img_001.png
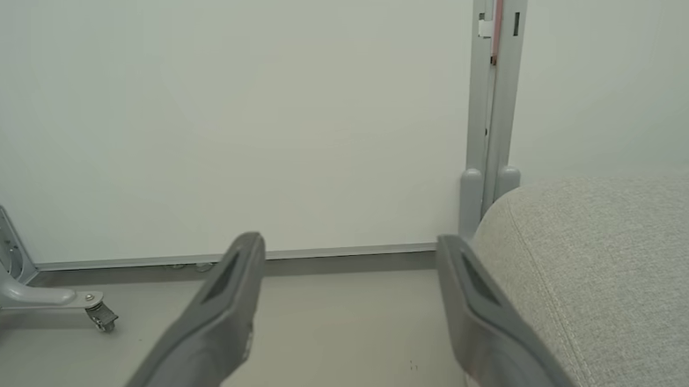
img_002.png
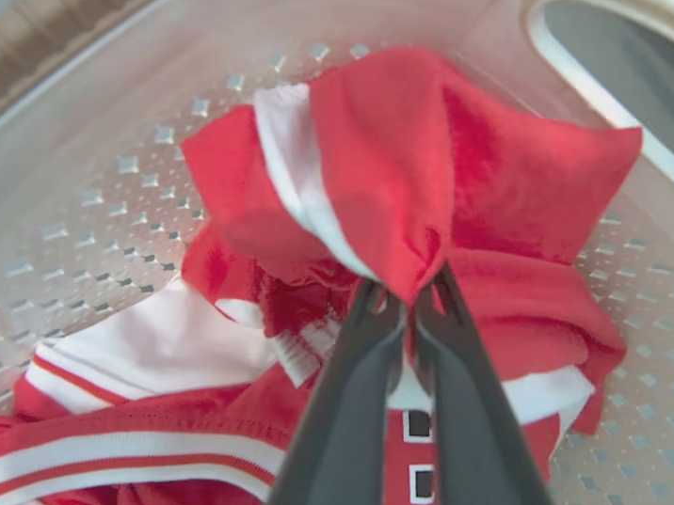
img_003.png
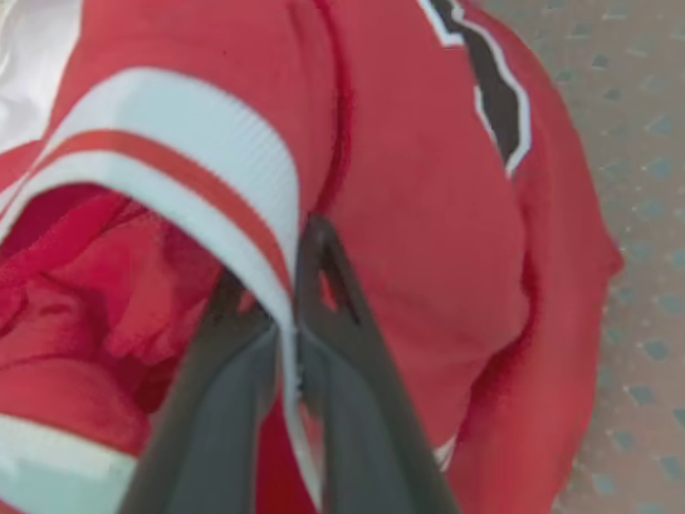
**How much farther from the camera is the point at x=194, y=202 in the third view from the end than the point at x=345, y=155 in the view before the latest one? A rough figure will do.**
0.74 metres

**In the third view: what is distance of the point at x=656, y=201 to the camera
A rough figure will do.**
0.18 metres

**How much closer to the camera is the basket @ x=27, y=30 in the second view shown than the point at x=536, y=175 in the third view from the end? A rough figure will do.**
0.72 metres

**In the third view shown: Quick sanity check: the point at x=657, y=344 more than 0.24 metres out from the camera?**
no

